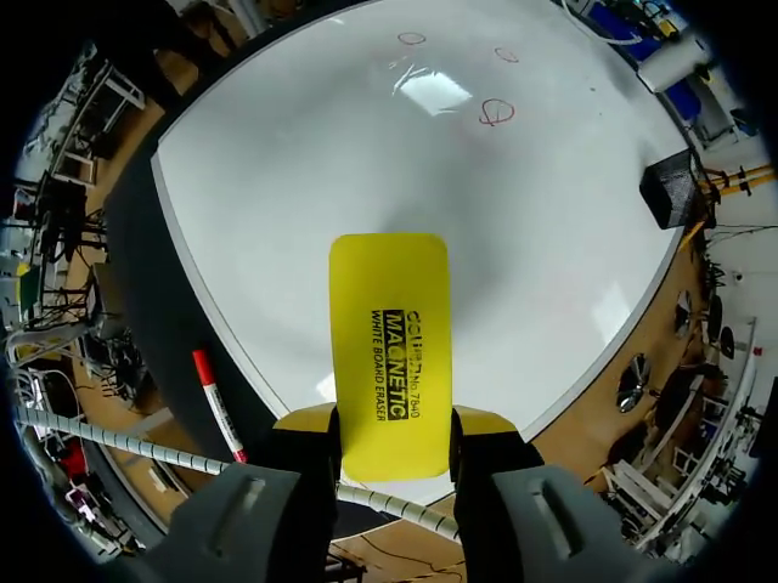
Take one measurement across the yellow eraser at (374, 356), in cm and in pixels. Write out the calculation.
Physical size ≈ 4.3 cm
Edge pixels: (333, 358), (450, 355)
Apparent size = √((450 - 333)² + (358 - 355)²) = 117 px
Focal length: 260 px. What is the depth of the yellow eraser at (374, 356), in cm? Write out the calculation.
Distance from the camera = focal length × physical size / apparent size = 260 × 4.3 / 117 = 9.6 cm
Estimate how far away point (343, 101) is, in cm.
19.5
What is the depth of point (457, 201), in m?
0.197
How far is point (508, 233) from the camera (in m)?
0.198
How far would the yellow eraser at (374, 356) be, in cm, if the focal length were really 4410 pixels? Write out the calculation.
Distance from the camera = focal length × physical size / apparent size = 4410 × 4.3 / 117 = 162.1 cm
